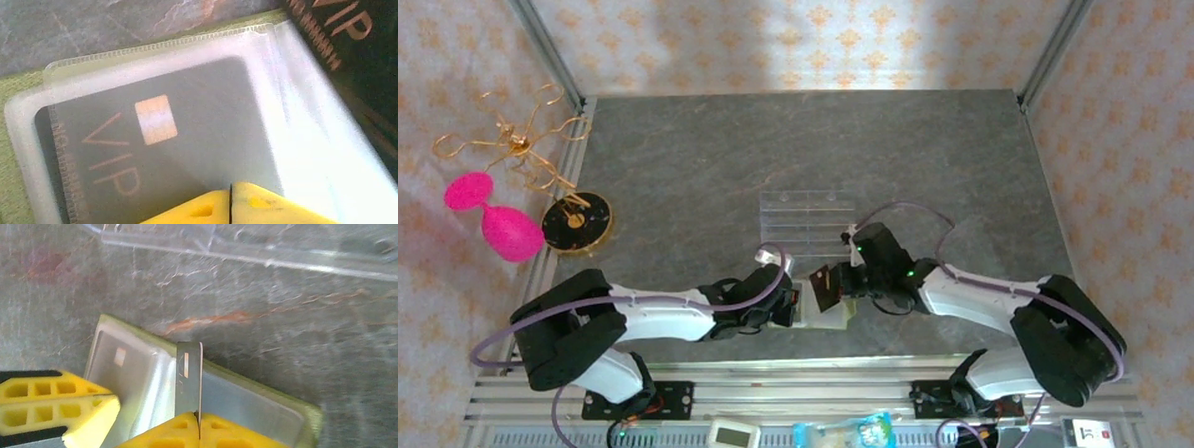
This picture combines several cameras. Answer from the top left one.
Sideways move to line up with the pocketed credit card near (161,143), please. left by 1.9 centimetres
What forward distance along the approach axis separates the fingertips from the pocketed credit card near (161,143)? approx. 0.8 centimetres
